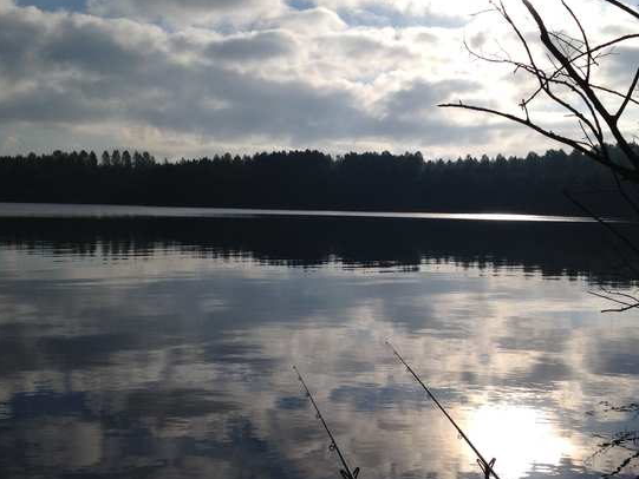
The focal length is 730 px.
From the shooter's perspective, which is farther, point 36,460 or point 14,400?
point 14,400

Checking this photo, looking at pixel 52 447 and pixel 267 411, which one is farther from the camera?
pixel 267 411

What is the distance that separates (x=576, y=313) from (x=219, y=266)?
21145 millimetres

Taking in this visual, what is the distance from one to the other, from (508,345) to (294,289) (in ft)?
43.7

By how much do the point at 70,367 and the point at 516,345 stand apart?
1124 centimetres

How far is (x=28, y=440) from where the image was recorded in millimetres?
11240

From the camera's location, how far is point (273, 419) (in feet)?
41.1

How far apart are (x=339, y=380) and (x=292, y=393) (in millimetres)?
1399

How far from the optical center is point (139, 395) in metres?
14.1

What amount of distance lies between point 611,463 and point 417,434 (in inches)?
115

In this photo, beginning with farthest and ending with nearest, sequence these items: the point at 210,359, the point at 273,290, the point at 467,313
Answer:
the point at 273,290 > the point at 467,313 > the point at 210,359

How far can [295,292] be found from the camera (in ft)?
100

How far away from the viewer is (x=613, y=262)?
140 feet

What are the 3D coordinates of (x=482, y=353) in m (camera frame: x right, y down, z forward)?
(4.09, 2.86, 18.21)

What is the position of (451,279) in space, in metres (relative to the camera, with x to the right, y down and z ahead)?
(6.61, 1.98, 36.31)

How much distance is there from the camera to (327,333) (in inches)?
829

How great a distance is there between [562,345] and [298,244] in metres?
41.4

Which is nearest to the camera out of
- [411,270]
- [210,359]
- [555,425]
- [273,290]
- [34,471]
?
[34,471]

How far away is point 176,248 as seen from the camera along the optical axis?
174ft

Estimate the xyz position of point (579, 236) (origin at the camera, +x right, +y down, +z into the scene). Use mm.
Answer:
(27759, -312, 77034)

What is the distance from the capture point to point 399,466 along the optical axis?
10.1 meters

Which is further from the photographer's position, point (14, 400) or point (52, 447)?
point (14, 400)

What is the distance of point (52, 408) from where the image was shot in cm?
1316
